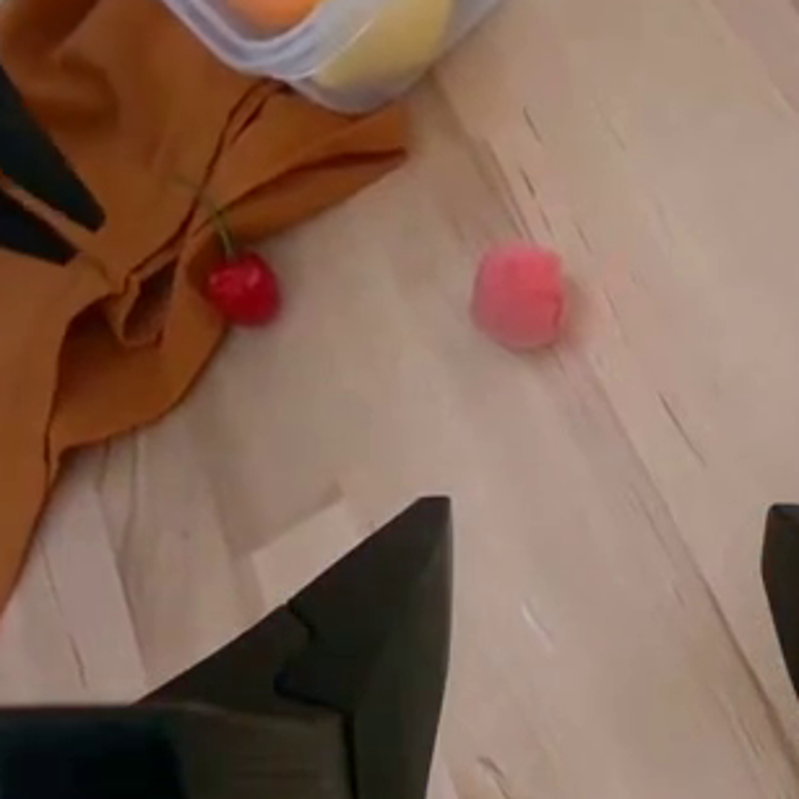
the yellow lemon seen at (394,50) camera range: 28 centimetres.
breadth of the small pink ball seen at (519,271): 3 centimetres.
